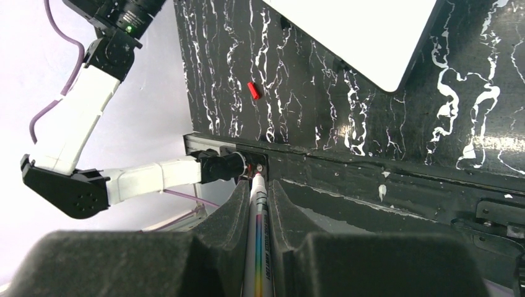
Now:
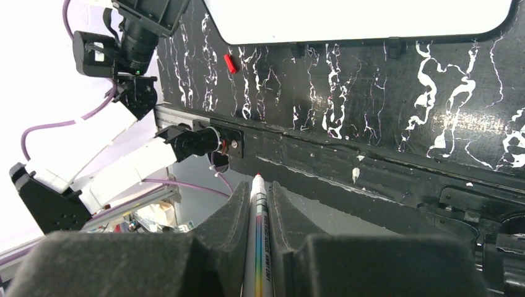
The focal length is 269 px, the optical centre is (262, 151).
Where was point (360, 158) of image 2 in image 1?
[386, 174]
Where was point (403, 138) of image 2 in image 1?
[429, 151]
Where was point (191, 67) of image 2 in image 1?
[218, 97]
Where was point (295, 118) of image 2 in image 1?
[317, 138]
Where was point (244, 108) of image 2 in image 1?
[268, 132]
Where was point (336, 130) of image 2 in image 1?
[359, 147]
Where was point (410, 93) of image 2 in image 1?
[431, 104]
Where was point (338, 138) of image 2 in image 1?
[361, 155]
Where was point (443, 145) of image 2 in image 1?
[473, 155]
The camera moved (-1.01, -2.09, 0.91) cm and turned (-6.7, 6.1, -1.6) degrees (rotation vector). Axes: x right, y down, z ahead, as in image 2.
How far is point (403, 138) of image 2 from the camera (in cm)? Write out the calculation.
In image 1: (429, 151)
Lens distortion: small
Without the rotation = (429, 151) rotated by (6.7, -6.1, 1.6) degrees = (393, 124)
Disparity in y = 124 - 138 = -14 px
Pixels from centre = 124 - 151 = -27 px
Depth = (focal length * move down - pixels from centre * move ahead) / disparity = (269 * (-2.09) - (-27) * 0.91) / (-14) = (-562.21 - (-24.57)) / (-14) = -537.64 / (-14) = 38.4 cm
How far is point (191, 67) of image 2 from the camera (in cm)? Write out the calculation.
In image 1: (218, 97)
Lens distortion: small
Without the rotation = (218, 97) rotated by (6.7, -6.1, 1.6) degrees = (188, 60)
Disparity in y = 60 - 67 = -7 px, too small to triangulate
Depth ≈ 69.4 cm
